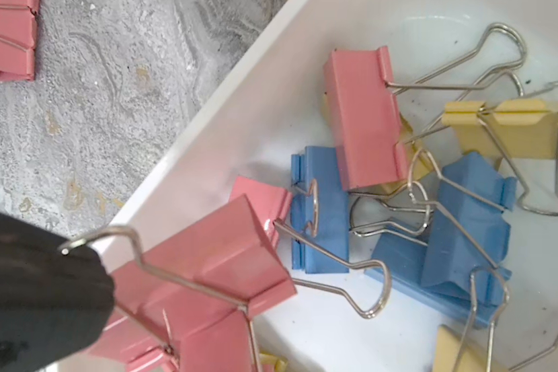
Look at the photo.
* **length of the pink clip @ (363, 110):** 5 cm
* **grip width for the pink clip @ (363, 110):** 3 cm
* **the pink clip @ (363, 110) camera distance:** 18 cm
